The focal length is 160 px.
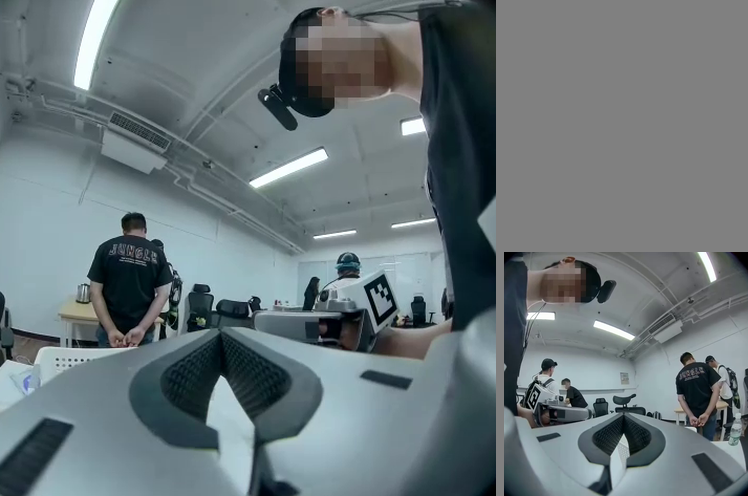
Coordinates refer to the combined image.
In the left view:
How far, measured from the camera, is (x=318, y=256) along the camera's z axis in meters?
5.646

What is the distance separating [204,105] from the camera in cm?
163.8

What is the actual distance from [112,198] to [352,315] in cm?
293.8

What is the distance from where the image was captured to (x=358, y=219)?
4.938 meters

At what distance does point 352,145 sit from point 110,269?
3888 millimetres

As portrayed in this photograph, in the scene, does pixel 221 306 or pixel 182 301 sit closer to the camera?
pixel 221 306

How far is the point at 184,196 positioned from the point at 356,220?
17.665ft

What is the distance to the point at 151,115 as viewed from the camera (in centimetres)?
167.9

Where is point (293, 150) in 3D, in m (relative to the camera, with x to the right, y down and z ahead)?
(0.909, -1.844, 2.762)

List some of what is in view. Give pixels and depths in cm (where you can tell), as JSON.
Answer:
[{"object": "basket", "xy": [71, 356]}, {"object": "black T-shirt", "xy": [129, 280], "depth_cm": 76.2}]

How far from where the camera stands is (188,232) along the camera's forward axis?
2.930 meters

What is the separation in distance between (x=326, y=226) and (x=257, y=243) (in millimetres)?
2850

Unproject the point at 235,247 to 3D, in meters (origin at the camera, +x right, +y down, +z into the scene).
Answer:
(-0.307, -0.026, 3.900)

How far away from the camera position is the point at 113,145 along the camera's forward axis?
1480 mm

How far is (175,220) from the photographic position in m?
2.742

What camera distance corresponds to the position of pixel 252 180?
8.063 feet

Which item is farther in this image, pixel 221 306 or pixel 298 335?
pixel 221 306

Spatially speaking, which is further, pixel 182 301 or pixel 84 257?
pixel 182 301
